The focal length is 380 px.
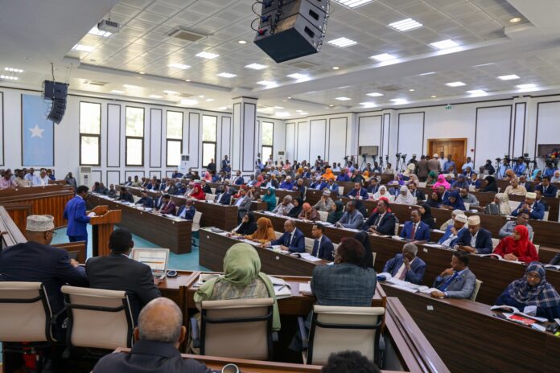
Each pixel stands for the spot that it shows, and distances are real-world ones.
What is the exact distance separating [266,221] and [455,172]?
36.4 ft

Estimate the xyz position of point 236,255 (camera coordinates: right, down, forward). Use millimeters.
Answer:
(-297, 474, 2621)

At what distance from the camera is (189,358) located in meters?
1.73

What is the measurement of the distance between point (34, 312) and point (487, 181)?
10.9 metres

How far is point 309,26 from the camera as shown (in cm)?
423

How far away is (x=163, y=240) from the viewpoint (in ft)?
27.8

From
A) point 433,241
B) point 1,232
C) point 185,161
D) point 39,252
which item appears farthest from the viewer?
point 185,161

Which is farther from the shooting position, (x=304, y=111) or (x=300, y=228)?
(x=304, y=111)

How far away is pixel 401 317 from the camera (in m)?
2.56

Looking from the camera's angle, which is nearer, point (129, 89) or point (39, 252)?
point (39, 252)

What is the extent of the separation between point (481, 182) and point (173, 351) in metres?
12.0

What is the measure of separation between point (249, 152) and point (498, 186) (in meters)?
9.09

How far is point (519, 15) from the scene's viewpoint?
694 centimetres

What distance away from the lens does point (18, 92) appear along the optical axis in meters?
14.7

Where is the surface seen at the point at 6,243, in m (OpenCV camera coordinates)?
(-2.85, 0.60, 3.96)

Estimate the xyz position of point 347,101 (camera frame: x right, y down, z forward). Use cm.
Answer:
(309, -390, 1750)

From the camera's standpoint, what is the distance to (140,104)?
60.0ft

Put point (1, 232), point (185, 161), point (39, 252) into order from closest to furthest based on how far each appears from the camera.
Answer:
point (39, 252) < point (1, 232) < point (185, 161)

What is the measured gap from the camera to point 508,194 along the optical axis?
30.6 feet

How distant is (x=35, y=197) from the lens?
28.6 feet

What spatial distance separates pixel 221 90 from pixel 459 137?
1036 centimetres

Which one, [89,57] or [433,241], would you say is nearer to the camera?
[433,241]

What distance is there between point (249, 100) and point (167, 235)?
8.42 m
